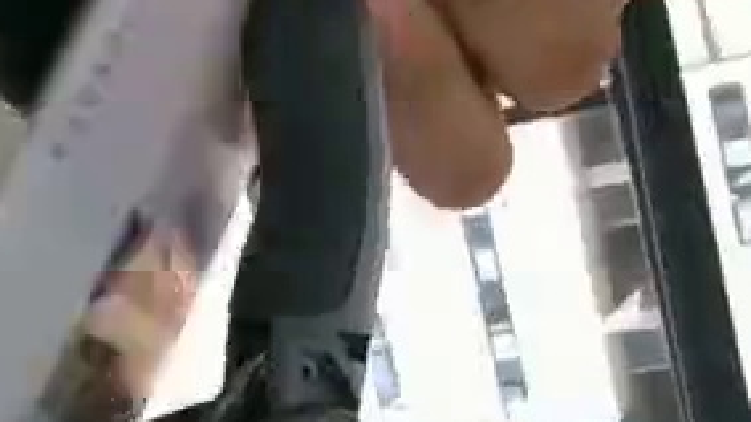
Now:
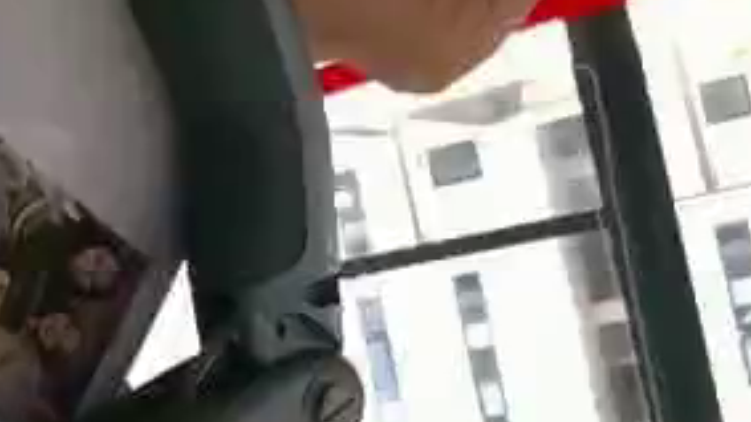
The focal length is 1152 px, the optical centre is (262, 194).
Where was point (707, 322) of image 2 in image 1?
[705, 190]
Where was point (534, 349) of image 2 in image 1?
[533, 220]
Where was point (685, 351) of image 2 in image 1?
[684, 219]
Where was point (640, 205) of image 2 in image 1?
[640, 76]
